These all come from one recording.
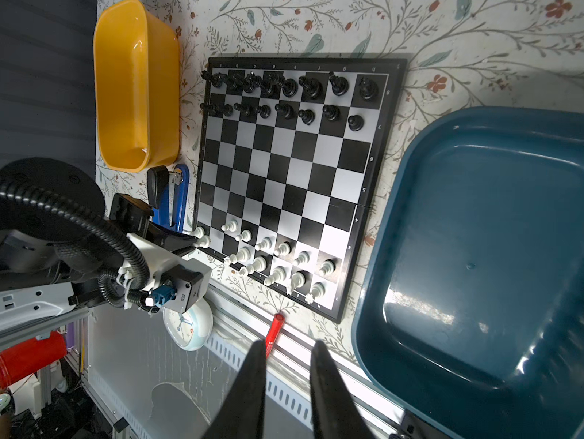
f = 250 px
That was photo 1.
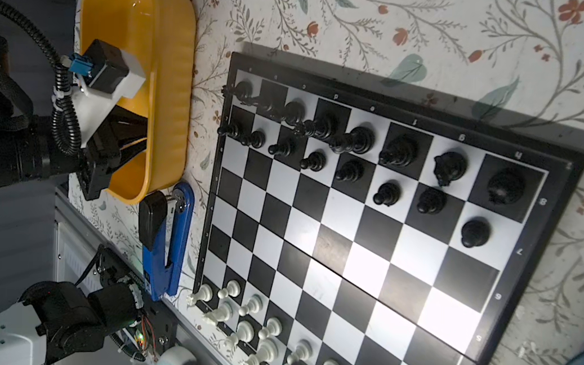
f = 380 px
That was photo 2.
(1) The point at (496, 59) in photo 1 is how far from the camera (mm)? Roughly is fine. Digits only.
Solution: 219
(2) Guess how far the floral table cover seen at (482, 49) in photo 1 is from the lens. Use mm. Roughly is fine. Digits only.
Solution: 222
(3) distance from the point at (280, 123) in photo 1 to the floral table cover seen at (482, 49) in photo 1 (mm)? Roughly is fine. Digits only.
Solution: 213
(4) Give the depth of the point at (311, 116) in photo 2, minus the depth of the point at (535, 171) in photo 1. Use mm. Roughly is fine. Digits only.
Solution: 111
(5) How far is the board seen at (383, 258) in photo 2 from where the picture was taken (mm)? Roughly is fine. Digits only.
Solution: 306
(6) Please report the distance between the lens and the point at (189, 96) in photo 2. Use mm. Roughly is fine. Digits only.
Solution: 427
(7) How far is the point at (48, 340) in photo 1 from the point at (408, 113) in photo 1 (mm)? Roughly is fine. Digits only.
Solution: 1174
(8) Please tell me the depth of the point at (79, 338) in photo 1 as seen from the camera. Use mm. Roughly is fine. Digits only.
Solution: 774
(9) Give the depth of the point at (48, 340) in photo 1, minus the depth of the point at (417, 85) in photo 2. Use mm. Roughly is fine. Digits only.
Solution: 517
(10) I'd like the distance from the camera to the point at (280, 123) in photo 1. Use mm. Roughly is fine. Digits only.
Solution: 316
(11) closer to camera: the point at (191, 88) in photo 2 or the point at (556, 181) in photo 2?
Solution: point at (556, 181) in photo 2
